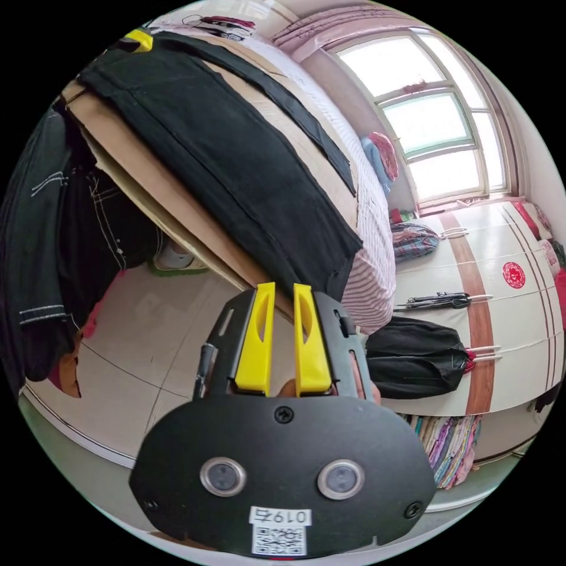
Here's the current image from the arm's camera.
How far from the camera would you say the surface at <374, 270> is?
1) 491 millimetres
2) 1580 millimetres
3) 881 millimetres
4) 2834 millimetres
3
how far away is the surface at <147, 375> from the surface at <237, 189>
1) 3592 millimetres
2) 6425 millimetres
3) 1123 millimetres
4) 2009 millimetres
3
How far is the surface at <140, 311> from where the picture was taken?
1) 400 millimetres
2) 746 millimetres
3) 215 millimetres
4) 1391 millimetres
2
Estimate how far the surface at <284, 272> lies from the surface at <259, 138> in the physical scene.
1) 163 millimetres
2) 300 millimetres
2
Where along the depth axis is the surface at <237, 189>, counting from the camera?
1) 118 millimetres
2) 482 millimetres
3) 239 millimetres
3
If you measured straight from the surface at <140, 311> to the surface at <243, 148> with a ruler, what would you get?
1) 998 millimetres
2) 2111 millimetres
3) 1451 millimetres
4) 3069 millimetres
1
